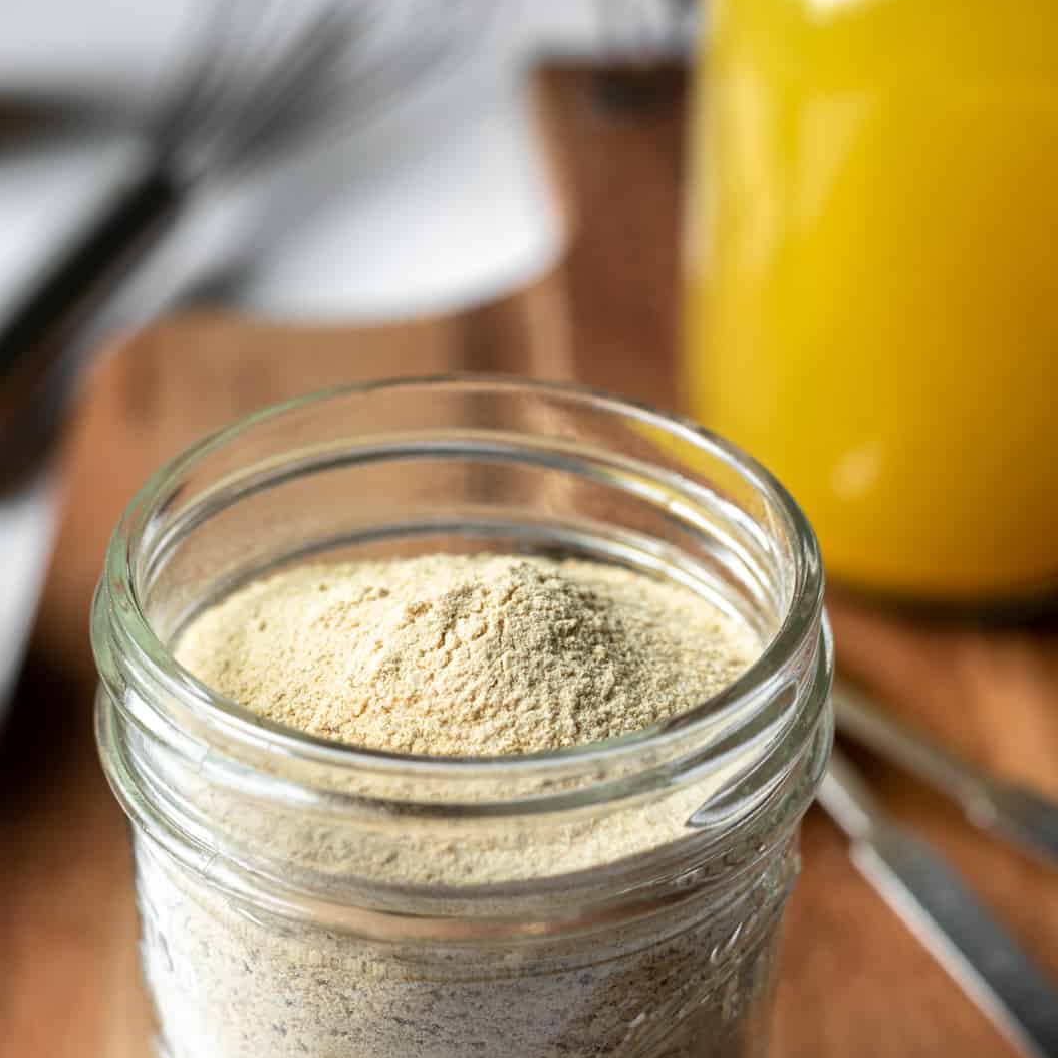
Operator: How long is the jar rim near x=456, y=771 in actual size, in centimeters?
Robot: 6.7 cm.
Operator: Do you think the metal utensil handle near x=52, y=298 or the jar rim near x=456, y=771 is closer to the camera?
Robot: The jar rim.
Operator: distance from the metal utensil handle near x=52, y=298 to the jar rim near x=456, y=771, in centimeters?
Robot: 29.4 cm.
